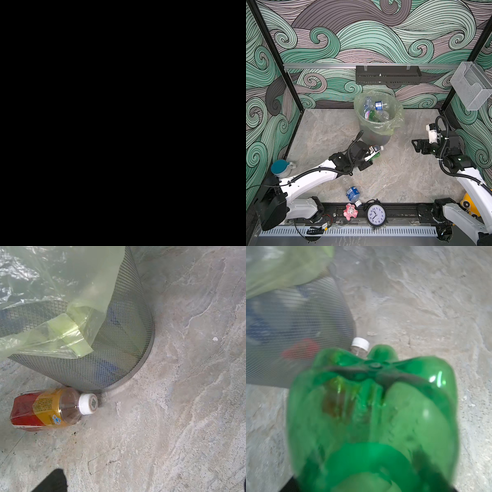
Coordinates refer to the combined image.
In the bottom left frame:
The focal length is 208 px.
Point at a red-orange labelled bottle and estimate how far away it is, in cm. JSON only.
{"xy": [45, 408], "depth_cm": 31.6}
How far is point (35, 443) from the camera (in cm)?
35.7
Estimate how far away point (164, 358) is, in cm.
36.5
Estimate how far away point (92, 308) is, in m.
0.174
